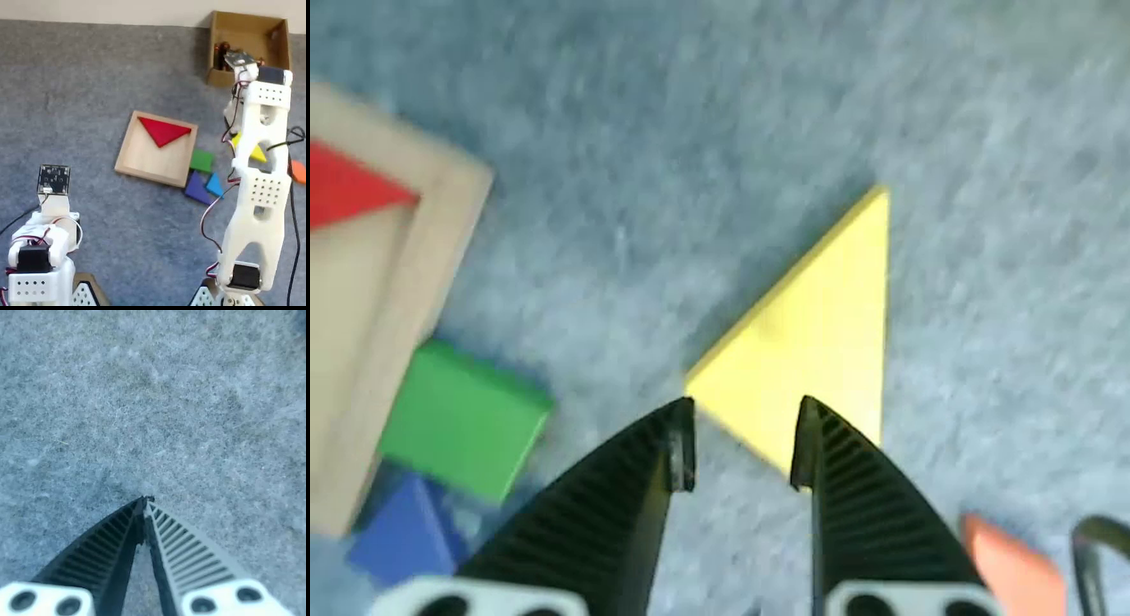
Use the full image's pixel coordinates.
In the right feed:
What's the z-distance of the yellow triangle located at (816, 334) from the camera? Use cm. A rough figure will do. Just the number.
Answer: 14
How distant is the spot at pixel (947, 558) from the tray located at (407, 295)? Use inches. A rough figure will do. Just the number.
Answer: 5
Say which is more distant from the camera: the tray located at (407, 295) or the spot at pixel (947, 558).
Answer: tray located at (407, 295)
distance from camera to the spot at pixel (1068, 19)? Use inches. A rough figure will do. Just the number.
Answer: 5
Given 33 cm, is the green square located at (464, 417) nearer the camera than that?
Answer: Yes.
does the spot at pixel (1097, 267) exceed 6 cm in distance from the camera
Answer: Yes.
